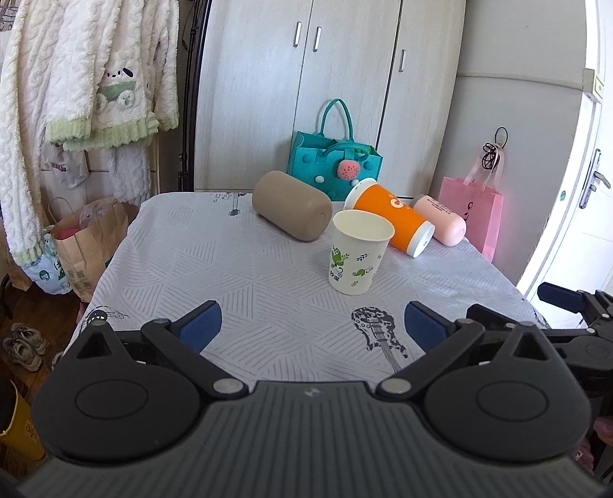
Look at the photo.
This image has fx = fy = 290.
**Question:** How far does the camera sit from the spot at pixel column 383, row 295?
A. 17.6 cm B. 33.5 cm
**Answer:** B.

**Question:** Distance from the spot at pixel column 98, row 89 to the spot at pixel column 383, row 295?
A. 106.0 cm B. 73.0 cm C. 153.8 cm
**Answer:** B.

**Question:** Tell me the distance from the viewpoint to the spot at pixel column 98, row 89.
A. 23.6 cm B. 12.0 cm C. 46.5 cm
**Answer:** C.

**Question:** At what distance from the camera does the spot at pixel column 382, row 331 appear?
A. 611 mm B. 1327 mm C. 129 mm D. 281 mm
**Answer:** D.

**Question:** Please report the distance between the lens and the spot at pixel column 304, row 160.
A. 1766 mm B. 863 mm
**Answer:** B.

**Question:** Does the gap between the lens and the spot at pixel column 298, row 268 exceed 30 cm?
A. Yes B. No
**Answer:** A.

